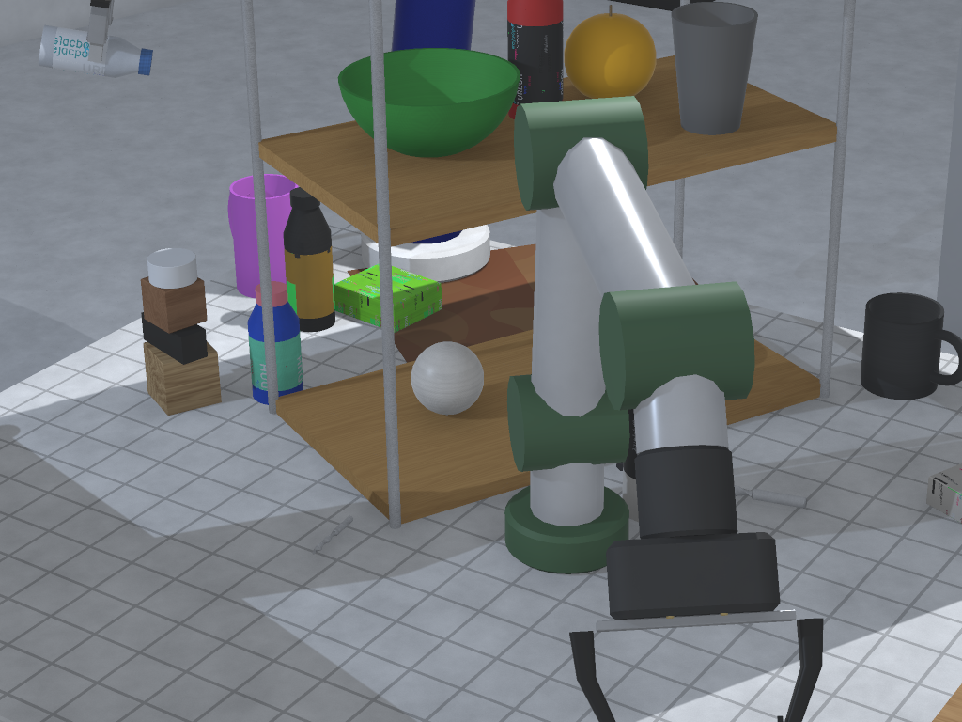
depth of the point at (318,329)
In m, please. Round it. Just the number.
2.1
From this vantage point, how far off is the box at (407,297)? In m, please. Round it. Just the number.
2.1
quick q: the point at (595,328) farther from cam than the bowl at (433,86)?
nope
